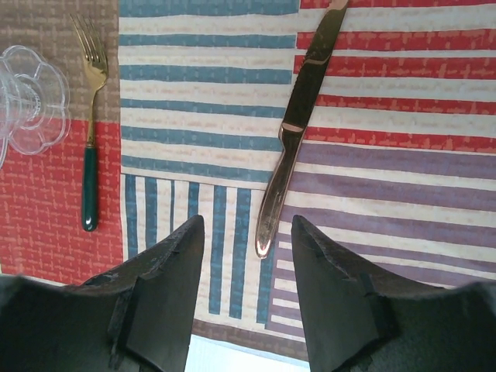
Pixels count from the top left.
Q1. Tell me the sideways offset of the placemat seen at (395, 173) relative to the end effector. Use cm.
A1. 11.0 centimetres right

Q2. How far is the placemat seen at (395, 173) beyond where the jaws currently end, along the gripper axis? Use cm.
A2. 6.6 centimetres

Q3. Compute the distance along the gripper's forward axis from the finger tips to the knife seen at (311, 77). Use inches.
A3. 4.8 inches

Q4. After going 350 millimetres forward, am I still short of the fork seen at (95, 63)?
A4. nope

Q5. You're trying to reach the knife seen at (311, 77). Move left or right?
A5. right

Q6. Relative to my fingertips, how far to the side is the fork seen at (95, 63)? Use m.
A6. 0.133 metres left

